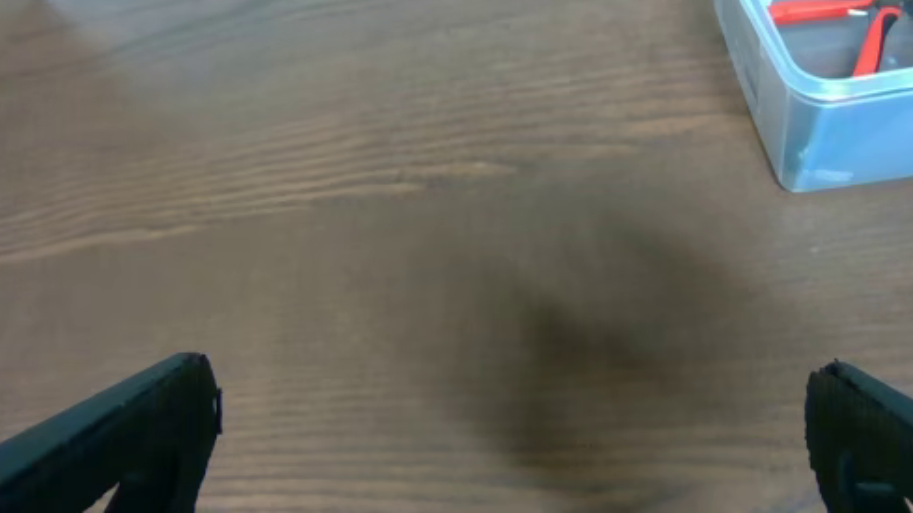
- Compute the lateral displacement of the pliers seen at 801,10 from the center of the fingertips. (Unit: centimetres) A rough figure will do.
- Just about 17 centimetres to the right.
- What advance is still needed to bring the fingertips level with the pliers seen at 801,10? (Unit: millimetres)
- I'd say 297 millimetres.
